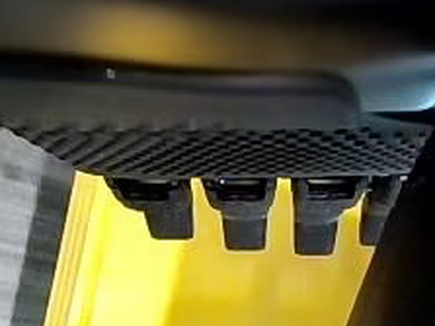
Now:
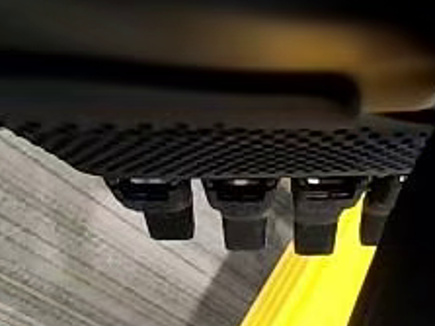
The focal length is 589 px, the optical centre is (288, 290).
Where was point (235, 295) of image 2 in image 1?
hidden
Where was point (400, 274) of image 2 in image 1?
on the gripper
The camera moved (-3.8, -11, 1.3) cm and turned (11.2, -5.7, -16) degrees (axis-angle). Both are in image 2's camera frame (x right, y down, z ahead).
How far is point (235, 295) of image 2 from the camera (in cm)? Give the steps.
Match in image 1: hidden, so can't triangulate
Estimated depth ~ 67.6 cm
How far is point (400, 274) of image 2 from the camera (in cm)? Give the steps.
Match in image 1: it moves with the camera, so can't triangulate
Estimated depth ~ 6.0 cm
